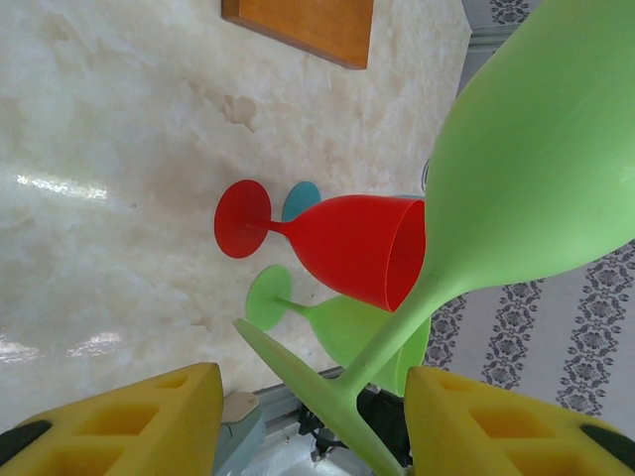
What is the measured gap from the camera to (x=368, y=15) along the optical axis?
43.9 cm

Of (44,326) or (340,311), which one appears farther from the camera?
(340,311)

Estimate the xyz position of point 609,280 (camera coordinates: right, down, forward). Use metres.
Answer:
(0.552, 0.072, 0.712)

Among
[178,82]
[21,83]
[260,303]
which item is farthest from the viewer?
[260,303]

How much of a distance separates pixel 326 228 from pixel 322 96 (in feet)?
0.718

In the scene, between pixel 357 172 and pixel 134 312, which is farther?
pixel 357 172

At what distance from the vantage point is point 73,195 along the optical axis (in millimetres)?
240

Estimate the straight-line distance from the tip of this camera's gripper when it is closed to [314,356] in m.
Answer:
0.464

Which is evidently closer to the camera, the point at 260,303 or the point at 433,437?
the point at 433,437

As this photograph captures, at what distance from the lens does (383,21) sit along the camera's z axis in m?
0.513

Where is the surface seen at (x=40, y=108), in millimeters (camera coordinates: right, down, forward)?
(-152, -74, 216)

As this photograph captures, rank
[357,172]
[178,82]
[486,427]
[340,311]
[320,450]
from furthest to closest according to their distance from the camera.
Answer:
[320,450], [357,172], [340,311], [178,82], [486,427]

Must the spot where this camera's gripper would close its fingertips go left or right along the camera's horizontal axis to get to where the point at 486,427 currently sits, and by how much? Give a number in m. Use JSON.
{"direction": "right", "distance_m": 0.031}

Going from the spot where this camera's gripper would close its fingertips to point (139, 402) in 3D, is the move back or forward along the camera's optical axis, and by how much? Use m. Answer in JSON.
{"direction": "back", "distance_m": 0.023}

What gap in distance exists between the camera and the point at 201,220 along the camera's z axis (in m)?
0.329

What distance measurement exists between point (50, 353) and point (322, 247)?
19.1 cm

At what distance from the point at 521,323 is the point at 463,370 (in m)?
0.152

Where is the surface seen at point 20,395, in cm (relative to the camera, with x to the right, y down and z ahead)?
(-17.9, 9.5, 23.8)

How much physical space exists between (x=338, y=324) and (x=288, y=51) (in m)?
0.263

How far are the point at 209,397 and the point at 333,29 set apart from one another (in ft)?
1.305

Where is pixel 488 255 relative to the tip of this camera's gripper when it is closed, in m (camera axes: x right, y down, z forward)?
(0.052, -0.030, 0.022)

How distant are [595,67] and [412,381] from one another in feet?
0.322

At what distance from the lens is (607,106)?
0.336ft

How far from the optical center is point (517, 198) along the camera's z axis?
0.360 ft

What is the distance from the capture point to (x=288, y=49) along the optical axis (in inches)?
14.68

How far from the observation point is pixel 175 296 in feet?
1.053

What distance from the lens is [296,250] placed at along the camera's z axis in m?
0.311
